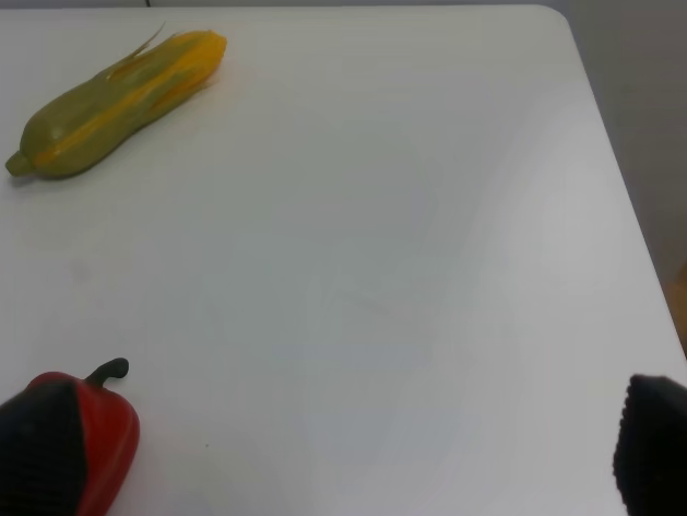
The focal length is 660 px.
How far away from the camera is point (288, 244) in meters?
0.430

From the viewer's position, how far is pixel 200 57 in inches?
19.54

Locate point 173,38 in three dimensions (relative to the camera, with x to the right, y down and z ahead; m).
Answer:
(-0.130, -0.167, 0.507)

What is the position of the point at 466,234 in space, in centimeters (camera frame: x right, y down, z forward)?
(8.0, -1.5, 42.5)

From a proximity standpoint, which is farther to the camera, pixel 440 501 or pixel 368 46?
pixel 368 46

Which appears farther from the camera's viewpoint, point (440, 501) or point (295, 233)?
point (295, 233)

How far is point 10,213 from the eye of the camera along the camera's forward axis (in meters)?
0.455

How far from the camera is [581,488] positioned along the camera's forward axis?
32.0 cm

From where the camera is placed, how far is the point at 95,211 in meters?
0.454

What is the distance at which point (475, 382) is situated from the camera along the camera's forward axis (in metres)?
0.360

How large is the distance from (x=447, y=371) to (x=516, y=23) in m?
0.343

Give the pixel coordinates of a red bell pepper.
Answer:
(84,449)

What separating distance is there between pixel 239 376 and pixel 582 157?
277 mm

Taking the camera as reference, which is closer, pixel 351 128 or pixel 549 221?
pixel 549 221

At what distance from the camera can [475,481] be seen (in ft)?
1.069

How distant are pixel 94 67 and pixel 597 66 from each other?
47.9 cm

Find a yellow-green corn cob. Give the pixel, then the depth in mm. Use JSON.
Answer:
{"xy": [114, 103], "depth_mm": 454}

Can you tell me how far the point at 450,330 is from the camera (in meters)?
0.381

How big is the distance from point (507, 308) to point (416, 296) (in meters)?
0.053
